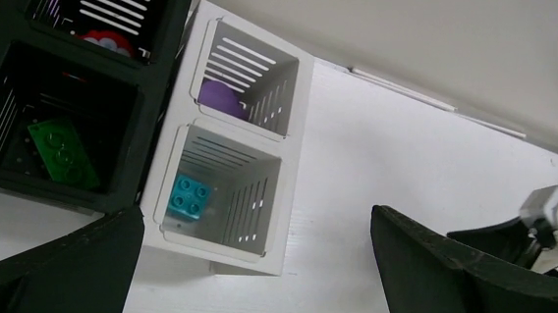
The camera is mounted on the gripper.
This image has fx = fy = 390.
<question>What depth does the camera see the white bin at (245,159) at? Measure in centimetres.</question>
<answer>Approximately 30.7 centimetres</answer>
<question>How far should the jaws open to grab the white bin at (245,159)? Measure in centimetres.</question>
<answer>Approximately 10.6 centimetres</answer>
